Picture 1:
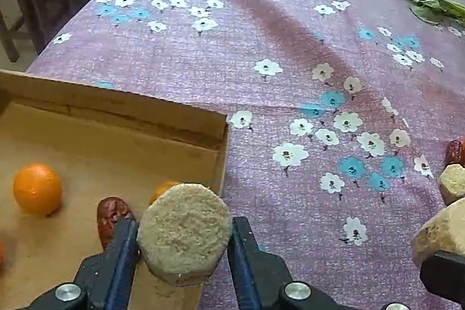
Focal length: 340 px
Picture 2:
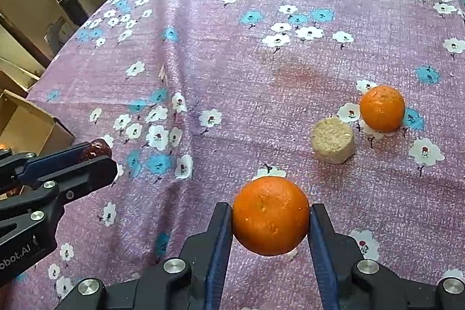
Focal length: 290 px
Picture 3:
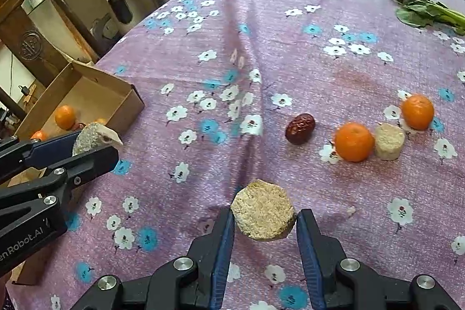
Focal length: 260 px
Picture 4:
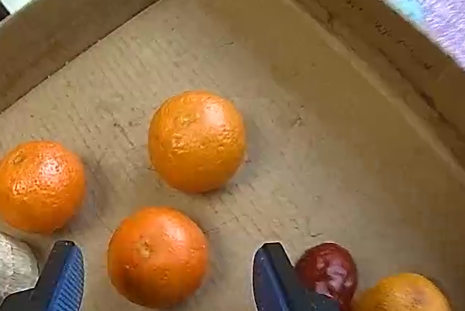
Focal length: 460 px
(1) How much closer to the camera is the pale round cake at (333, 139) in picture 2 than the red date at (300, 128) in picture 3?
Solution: 3.6 cm
